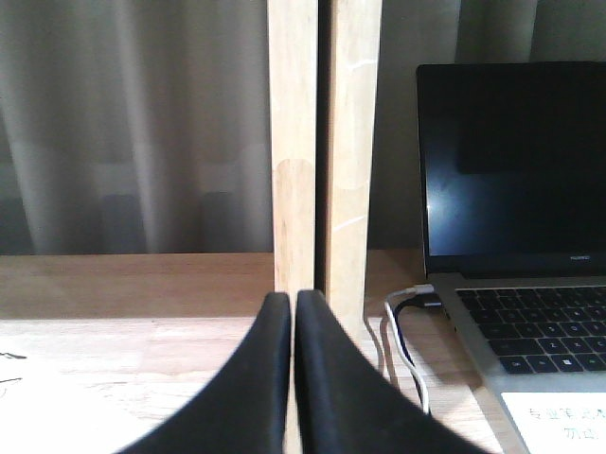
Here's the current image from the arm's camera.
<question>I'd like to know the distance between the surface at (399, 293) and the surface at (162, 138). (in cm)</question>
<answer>Approx. 32.7cm.</answer>
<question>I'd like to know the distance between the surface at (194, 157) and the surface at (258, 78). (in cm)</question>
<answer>Approx. 12.3cm.</answer>
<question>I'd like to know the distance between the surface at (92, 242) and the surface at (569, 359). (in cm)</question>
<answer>Approx. 53.2cm.</answer>
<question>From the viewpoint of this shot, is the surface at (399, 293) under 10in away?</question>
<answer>No.</answer>
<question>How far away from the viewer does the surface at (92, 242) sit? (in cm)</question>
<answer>Approx. 60.5cm.</answer>
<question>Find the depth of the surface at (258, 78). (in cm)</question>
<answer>Approx. 54.6cm.</answer>
